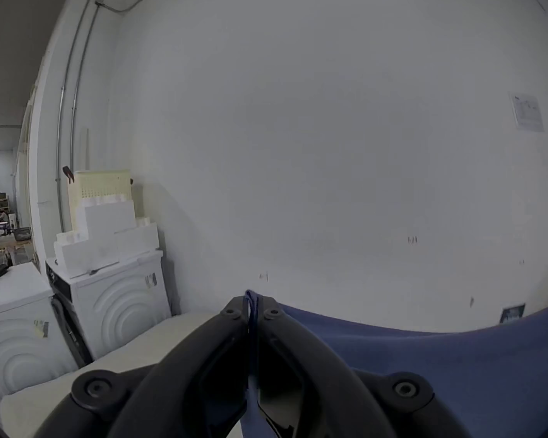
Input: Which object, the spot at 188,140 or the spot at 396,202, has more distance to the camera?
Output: The spot at 188,140 is further.
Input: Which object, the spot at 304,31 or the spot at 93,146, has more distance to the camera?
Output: The spot at 93,146 is further.
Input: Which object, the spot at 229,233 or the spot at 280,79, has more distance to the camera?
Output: The spot at 229,233 is further.
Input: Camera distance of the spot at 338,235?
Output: Roughly 0.872 m.
